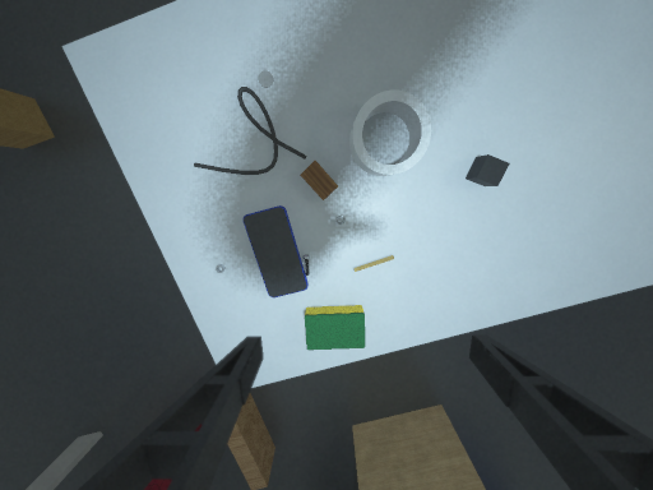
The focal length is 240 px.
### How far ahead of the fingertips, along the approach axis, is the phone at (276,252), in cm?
~29.5 centimeters

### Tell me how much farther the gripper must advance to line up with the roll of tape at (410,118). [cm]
~28.7 centimeters

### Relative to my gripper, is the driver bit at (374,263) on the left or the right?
Right

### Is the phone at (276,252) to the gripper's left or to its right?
Left

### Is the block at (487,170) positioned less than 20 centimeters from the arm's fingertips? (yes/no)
No

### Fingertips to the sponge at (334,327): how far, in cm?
~32.1 centimeters

